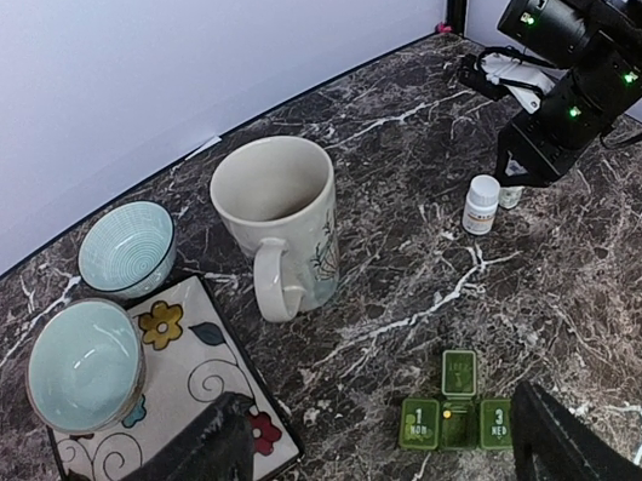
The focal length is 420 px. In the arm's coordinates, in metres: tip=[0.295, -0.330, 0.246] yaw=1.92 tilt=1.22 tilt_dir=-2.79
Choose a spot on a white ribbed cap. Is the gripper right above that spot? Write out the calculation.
White ribbed cap: pixel (483, 190)
Going straight down, the gripper lands: below the image
Offset right in the image ≈ 0.099 m
Offset up in the image ≈ 0.249 m
Image right, in the arm's axes = (cos(yaw), sin(yaw)) = (cos(1.92), sin(1.92)) = (-0.342, 0.940)
Image up, in the arm's axes = (-sin(yaw), cos(yaw)) = (-0.940, -0.342)
Move = offset right × image right + offset up × image up = 0.099 × (-0.342, 0.940) + 0.249 × (-0.940, -0.342) = (-0.268, 0.008) m
Target = tip + move = (0.295, -0.330) + (-0.268, 0.008) = (0.027, -0.322) m
Distance to move = √((-0.268)² + 0.008²) = 0.268 m
Lined up (within 0.02 m)? 0.268 ≥ 0.02, so no
